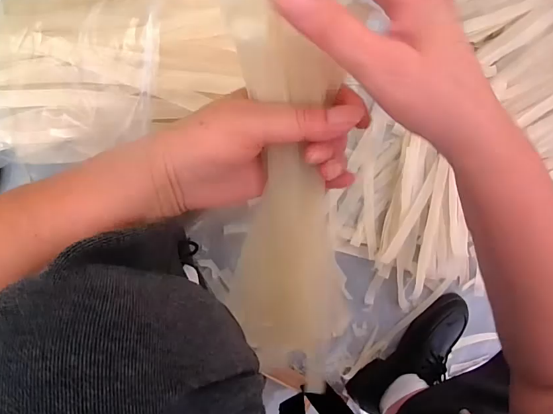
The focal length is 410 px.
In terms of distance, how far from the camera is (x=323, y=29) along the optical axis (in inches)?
6.27

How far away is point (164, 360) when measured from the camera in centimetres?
14.3

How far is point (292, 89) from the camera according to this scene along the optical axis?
21.8cm

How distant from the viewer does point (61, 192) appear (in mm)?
217

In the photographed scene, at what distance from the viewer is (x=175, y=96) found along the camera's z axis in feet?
1.16

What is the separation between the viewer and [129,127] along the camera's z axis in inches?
14.28

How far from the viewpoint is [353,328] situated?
63.5 centimetres

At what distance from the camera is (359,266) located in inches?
23.39

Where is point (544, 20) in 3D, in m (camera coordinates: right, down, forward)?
(0.410, -0.277, 0.467)

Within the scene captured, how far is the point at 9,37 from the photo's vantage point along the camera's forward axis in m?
0.32
